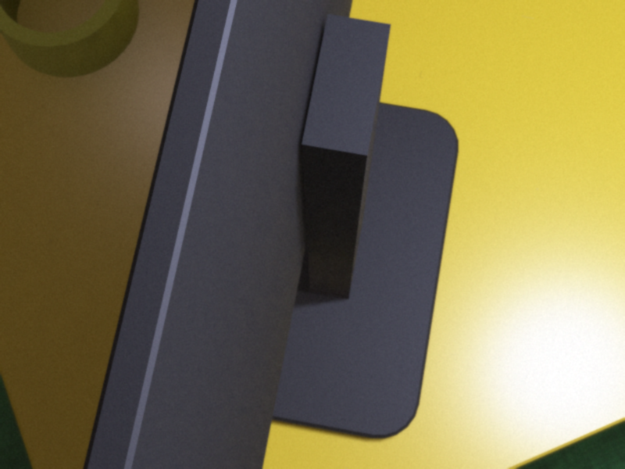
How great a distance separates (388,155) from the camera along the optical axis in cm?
66.1

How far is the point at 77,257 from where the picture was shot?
65.4 centimetres

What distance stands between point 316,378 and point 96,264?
163 millimetres

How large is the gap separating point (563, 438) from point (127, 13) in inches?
15.56

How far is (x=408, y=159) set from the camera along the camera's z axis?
0.660 metres

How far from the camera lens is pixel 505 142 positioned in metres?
0.673

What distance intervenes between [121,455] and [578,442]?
1.277m

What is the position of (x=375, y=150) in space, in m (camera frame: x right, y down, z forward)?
(0.042, -0.056, 0.662)

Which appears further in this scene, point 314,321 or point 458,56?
point 458,56

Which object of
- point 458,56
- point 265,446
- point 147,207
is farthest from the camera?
point 458,56

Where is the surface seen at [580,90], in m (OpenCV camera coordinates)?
(0.183, -0.098, 0.682)

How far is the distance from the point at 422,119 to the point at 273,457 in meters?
0.241

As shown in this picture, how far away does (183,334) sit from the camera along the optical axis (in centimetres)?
19.5

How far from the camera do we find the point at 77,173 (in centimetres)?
67.0

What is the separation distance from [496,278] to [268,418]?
228 mm

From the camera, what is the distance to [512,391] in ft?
2.064

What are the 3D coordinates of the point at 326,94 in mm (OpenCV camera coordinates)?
(6, -54, 381)

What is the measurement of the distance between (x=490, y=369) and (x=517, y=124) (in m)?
0.167

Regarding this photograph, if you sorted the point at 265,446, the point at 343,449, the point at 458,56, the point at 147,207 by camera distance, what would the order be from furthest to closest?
the point at 458,56
the point at 343,449
the point at 265,446
the point at 147,207

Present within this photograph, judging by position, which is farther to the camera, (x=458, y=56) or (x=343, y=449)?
(x=458, y=56)

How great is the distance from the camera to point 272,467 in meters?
0.618

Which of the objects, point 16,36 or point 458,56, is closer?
point 16,36

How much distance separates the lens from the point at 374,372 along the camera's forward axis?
623mm
